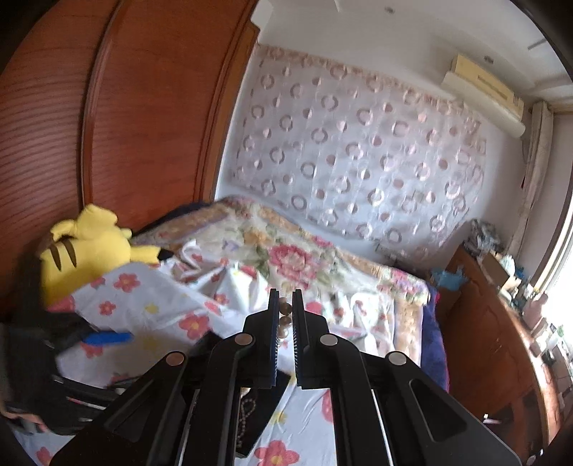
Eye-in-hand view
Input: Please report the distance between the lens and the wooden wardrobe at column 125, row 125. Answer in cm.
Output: 59.0 cm
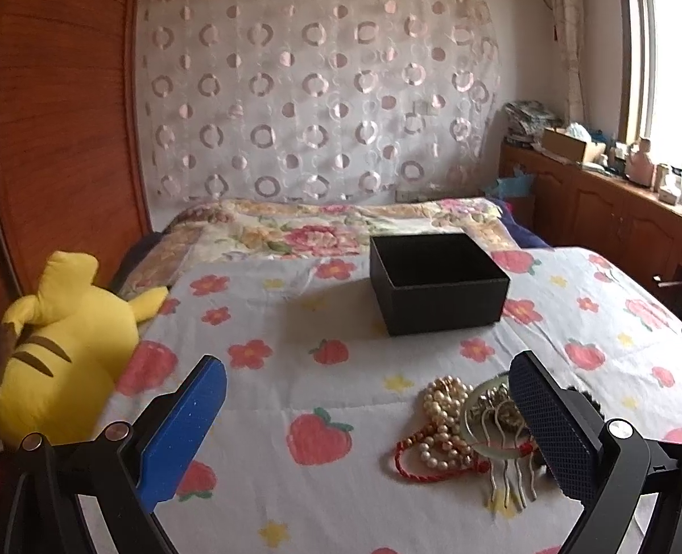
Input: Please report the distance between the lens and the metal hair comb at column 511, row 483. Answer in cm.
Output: 19.5 cm
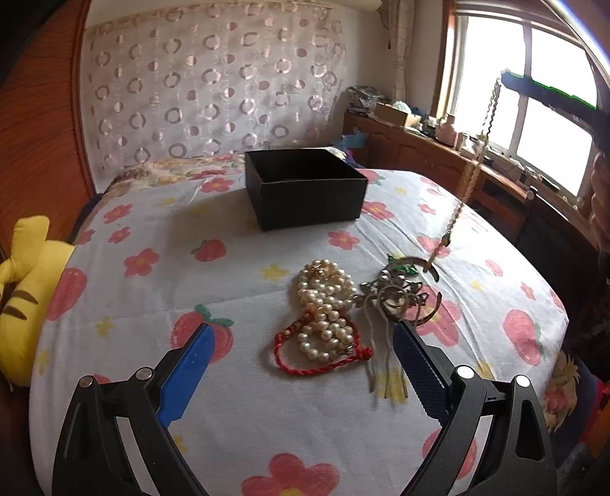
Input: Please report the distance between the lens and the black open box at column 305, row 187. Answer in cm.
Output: 23.7 cm
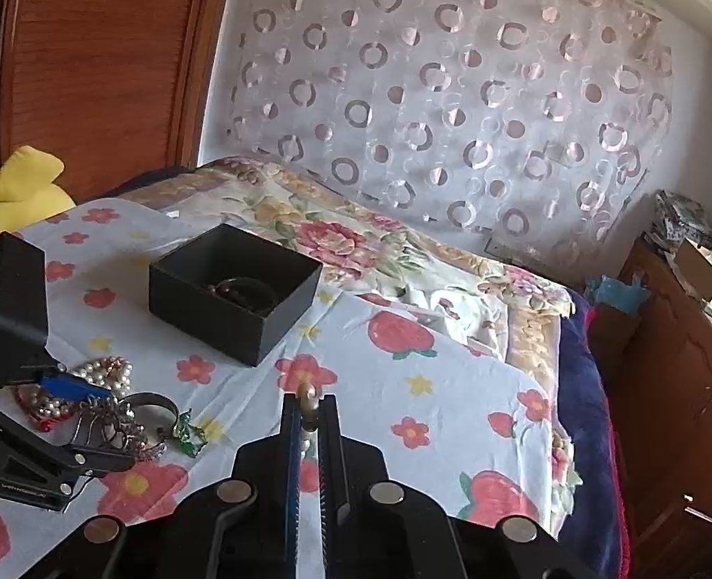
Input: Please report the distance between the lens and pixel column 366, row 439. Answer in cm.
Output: 33.7 cm
